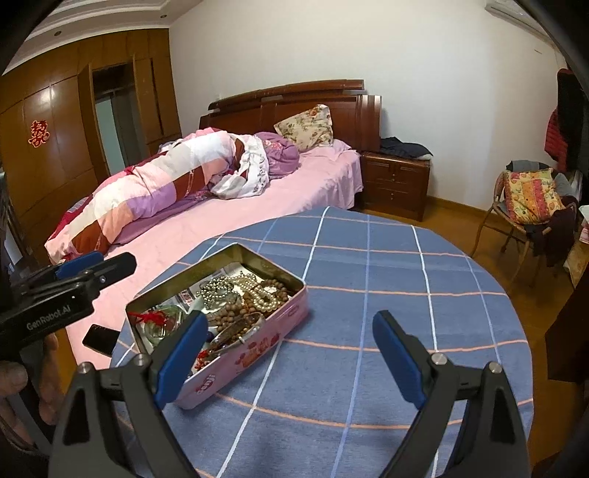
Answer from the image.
Q1. camera to the point at (260,183) distance pls
a: 145.8 cm
b: 100.7 cm
A1. b

Q2. Estimate depth: the point at (139,241).
a: 76.7 cm
b: 37.3 cm
A2. a

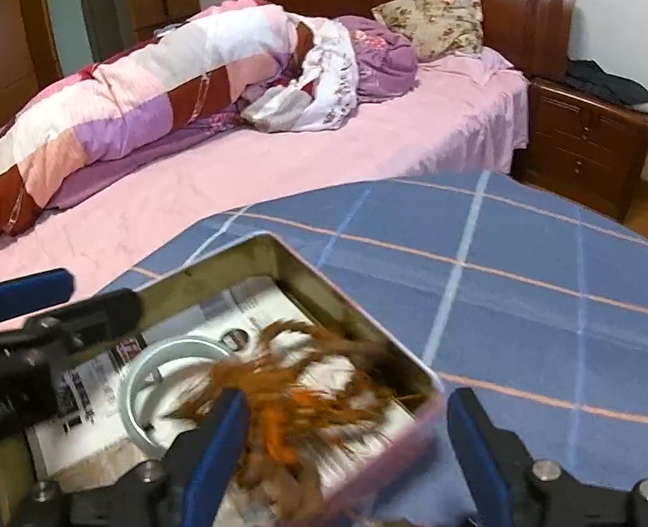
Q3. camera to the point at (501,139) distance pls
a: 110.0 cm
b: 162.0 cm
c: 74.7 cm
d: 238.6 cm
A3. a

Q4. Estimate depth: the point at (425,51).
a: 130.6 cm
b: 280.9 cm
c: 60.7 cm
d: 28.2 cm
A4. a

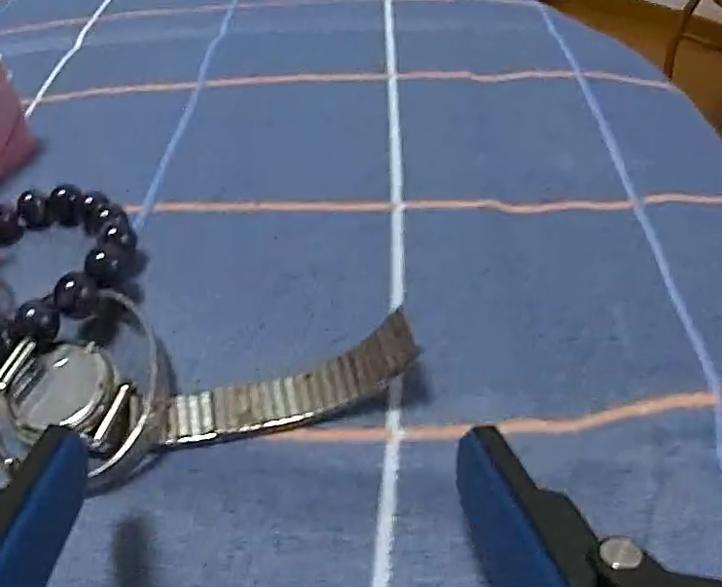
Q5. camera to the point at (550,33) distance pls
a: 7.9 cm
b: 12.2 cm
c: 18.7 cm
d: 28.7 cm
A5. d

Q6. Estimate depth: the point at (458,230).
a: 29.4 cm
b: 44.0 cm
c: 19.7 cm
A6. c

